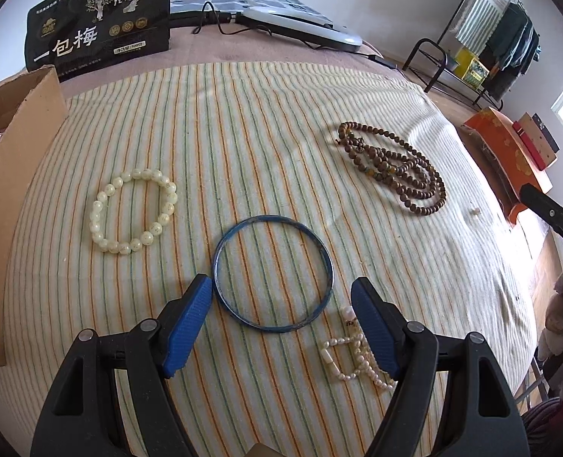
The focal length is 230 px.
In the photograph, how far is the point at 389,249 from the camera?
15.9 cm

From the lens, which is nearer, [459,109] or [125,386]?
[125,386]

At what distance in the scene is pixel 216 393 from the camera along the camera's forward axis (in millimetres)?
96

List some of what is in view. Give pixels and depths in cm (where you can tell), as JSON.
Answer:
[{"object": "cardboard box", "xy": [10, 192]}, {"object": "cream bead bracelet", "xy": [133, 210]}, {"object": "blue bangle", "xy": [272, 273]}, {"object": "small pearl bracelet", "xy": [354, 361]}, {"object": "striped blanket", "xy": [263, 138], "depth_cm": 17.5}, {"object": "brown wooden bead necklace", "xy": [394, 167]}]

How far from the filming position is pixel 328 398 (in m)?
0.106

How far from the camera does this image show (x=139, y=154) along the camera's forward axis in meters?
0.143

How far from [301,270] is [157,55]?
12.69 inches

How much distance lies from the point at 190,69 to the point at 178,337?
0.847 feet

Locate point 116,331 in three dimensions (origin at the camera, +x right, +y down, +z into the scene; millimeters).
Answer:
(-89, 57, 94)

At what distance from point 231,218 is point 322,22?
55.6cm

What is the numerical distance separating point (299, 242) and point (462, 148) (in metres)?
0.350

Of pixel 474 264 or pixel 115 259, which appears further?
pixel 474 264

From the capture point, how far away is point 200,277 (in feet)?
0.357

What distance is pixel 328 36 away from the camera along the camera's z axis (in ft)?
0.943

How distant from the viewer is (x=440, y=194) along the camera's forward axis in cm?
20.4

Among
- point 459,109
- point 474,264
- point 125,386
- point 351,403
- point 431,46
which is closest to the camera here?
point 125,386

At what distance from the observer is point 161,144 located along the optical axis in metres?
0.151

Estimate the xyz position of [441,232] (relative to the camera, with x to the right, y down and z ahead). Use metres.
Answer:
(0.148, 0.005, 0.180)
